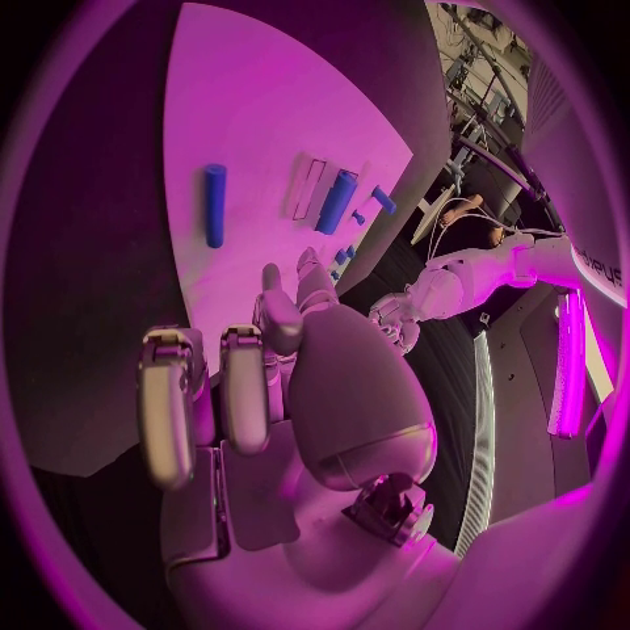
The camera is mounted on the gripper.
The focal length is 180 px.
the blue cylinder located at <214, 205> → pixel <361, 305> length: 118 centimeters
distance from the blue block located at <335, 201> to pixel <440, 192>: 177 centimeters
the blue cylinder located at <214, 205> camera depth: 10 centimeters
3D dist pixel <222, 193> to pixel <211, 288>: 9 centimeters
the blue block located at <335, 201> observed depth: 18 centimeters
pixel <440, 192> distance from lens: 122 centimeters
